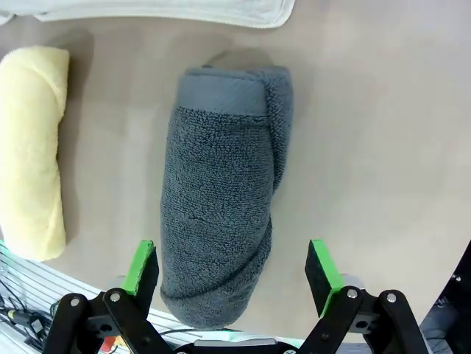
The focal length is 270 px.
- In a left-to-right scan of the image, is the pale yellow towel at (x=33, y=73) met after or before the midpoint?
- Before.
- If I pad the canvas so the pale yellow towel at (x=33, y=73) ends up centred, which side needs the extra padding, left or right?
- Left.
